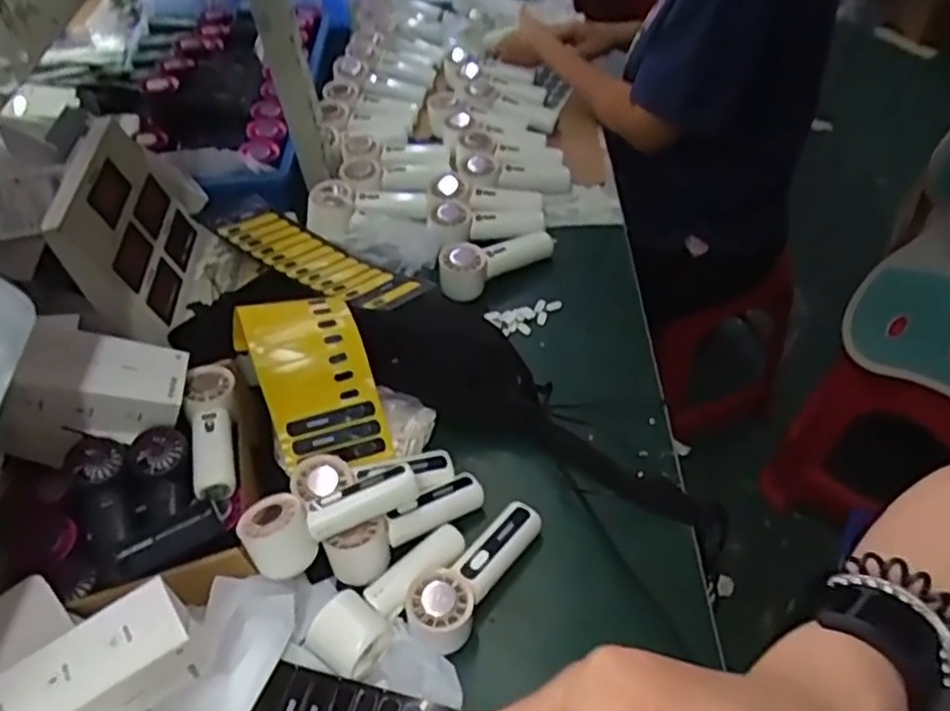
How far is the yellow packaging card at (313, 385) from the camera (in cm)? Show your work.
Edge pixels: (301, 299), (351, 464)
True size ≈ 17.9 cm
Size in the image = √((351 - 301)² + (464 - 299)²) = 172 px
Focal length ≈ 720 px
Distance = focal length · true size / size in the image = 720 · 17.9 / 172 = 74.9 cm
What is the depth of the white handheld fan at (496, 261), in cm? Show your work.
Edge pixels: (439, 270), (553, 254)
True size ≈ 14.8 cm
Size in the image = √((553 - 439)² + (270 - 254)²) = 115 px
Distance = focal length · true size / size in the image = 720 · 14.8 / 115 = 92.7 cm
